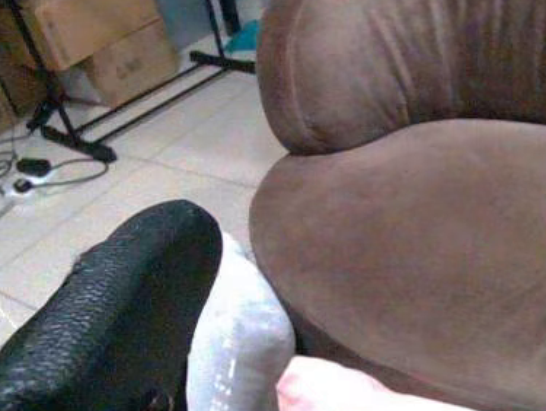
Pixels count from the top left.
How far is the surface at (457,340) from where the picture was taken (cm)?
61.3 cm
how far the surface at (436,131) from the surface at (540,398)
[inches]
19.5 in
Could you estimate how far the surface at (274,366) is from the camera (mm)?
709 mm
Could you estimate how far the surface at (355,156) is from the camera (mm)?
925 mm
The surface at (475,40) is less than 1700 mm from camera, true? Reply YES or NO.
YES
